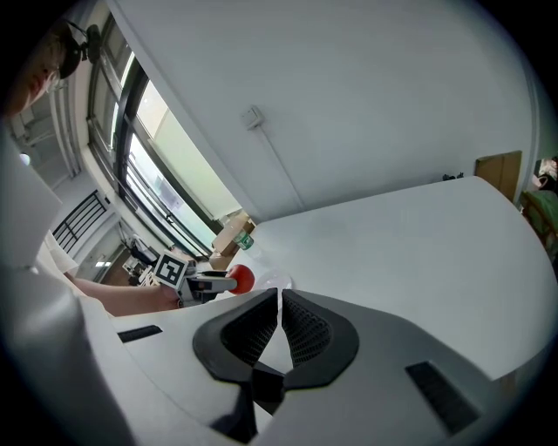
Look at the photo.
Which is the more distant of the plate at <275, 281> and the apple at <242, 277>?
[1] the plate
[2] the apple
[1]
need distance the apple at <242, 277> to the plate at <275, 281>
[1] 0.074m
[2] 0.220m
[3] 0.127m
[4] 0.043m
[3]
Looking at this photo, what's the depth of the spot at <369, 209>?
[1] 0.239m
[2] 0.398m
[2]
